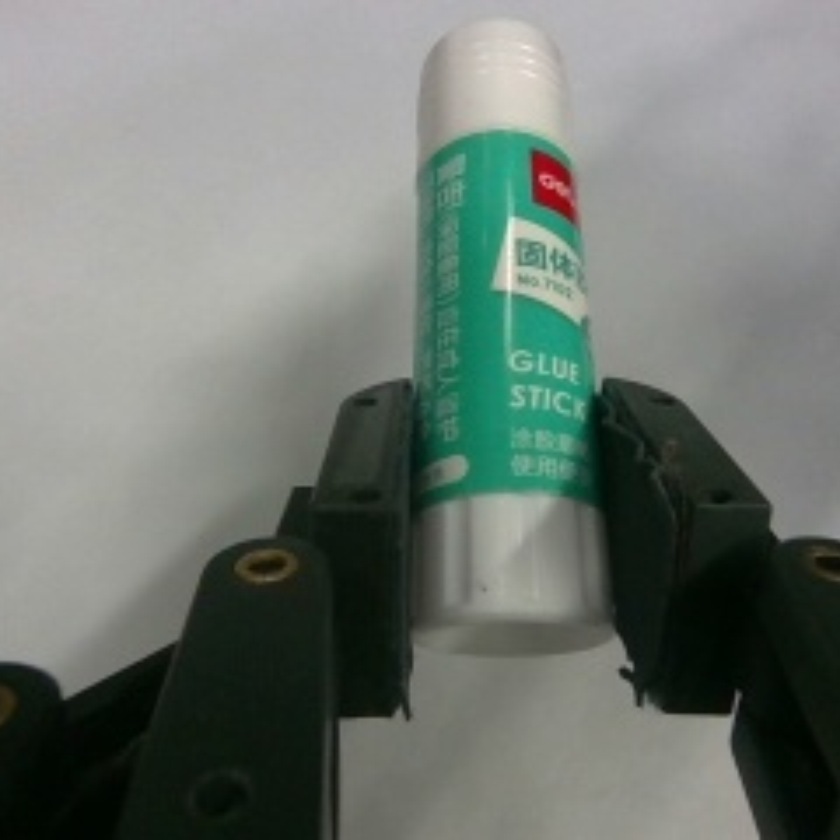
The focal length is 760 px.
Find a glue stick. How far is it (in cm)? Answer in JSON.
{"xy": [509, 516], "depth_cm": 7.6}
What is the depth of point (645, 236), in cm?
22.4
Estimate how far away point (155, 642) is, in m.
0.150
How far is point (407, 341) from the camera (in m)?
0.194
